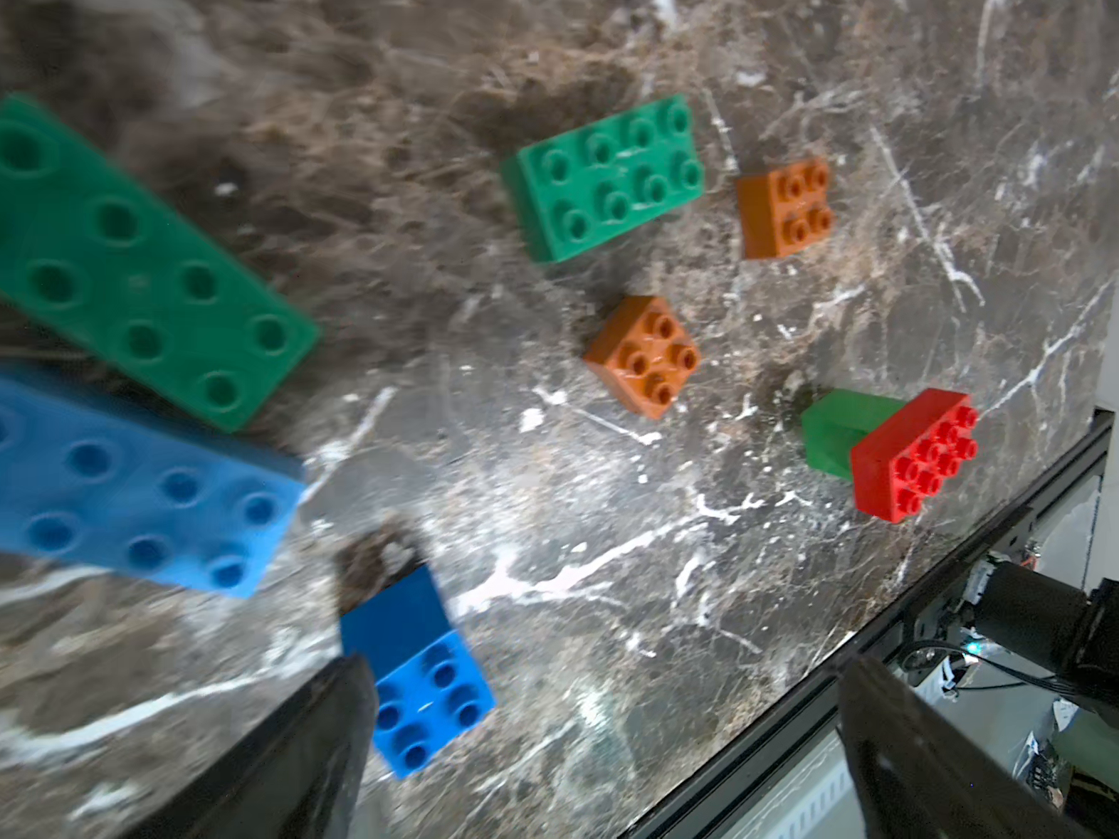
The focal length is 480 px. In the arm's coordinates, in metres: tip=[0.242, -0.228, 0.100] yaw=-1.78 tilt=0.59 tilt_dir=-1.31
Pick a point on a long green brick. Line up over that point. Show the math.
Long green brick: at (109, 260)
Going straight down, the gripper lands at: (471, 513)
Error right in the image: about -0.076 m
Error up in the image: about 0.078 m
Image right, in the arm's axes = (cos(yaw), sin(yaw)) = (cos(-1.78), sin(-1.78)) = (-0.208, -0.978)
Image up, in the arm's axes = (-sin(yaw), cos(yaw)) = (0.978, -0.208)
Move = error right * image right + error up * image up = -0.076 * (-0.208, -0.978) + 0.078 * (0.978, -0.208) = (0.092, 0.058) m
Goal = tip + move = (0.242, -0.228) + (0.092, 0.058) = (0.334, -0.170) m
Length of the move = sqrt(0.092^2 + 0.058^2) = 0.109 m
Lined up already (within 0.02 m)? 0.109 >= 0.02, so no
